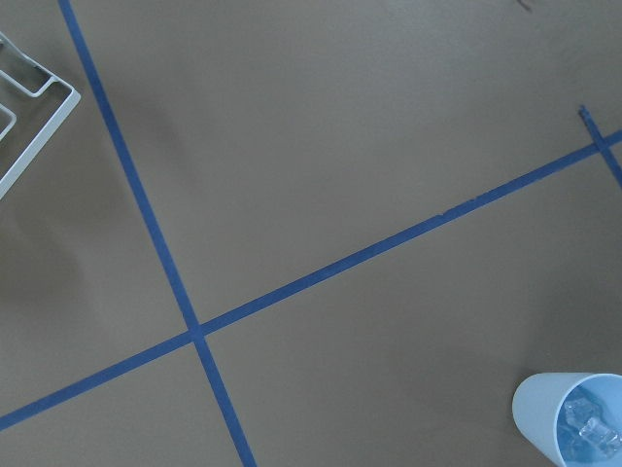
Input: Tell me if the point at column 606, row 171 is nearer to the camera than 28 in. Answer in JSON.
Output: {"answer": true}
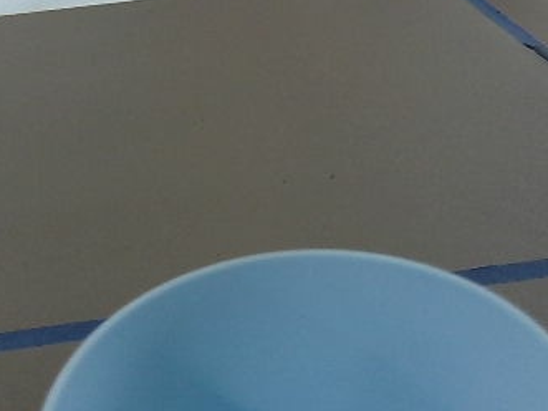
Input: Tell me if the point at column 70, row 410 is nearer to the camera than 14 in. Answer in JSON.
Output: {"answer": true}
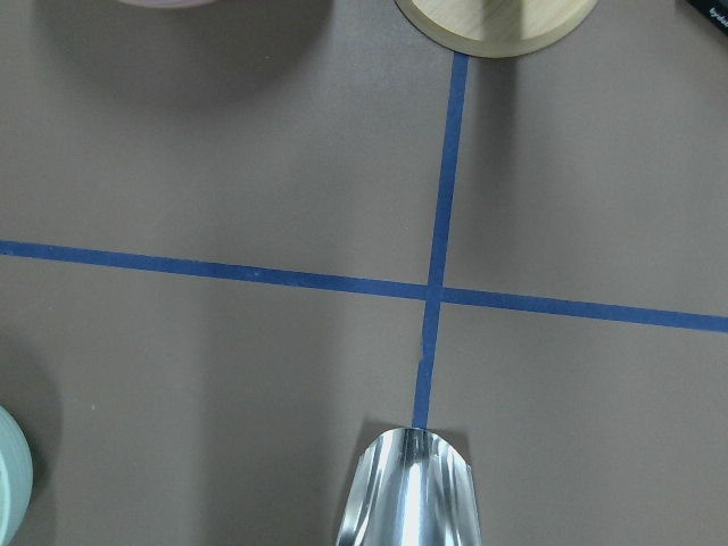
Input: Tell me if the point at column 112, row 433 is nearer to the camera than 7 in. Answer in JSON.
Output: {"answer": false}
